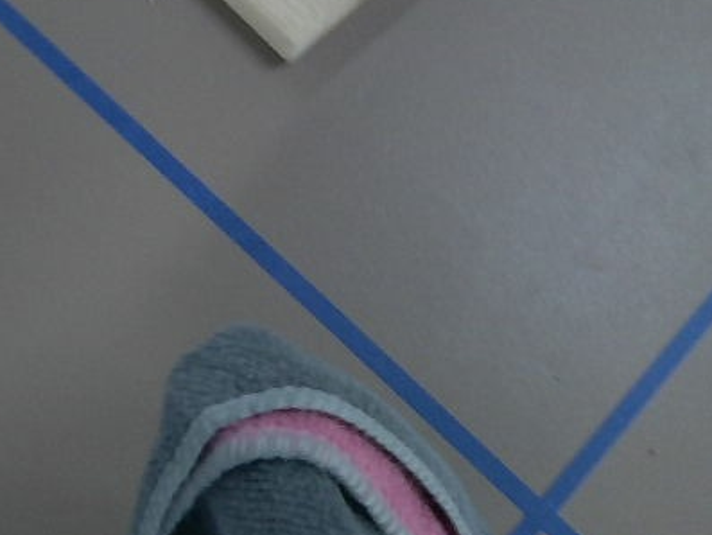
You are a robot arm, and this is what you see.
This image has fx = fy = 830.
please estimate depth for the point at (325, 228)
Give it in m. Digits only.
0.384

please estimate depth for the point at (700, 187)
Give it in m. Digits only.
0.426

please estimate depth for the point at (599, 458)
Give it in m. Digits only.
0.385

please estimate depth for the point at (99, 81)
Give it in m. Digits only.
0.380

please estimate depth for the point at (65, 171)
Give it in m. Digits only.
0.367

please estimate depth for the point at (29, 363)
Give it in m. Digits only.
0.345

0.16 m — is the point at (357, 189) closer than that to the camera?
no

